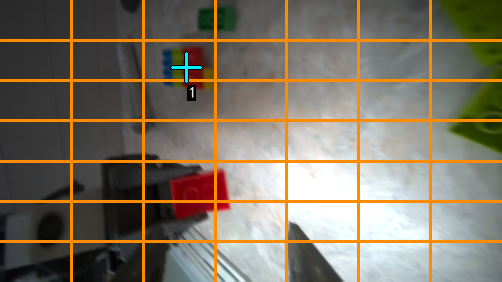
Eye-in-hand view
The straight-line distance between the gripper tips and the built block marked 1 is 29.8 cm.
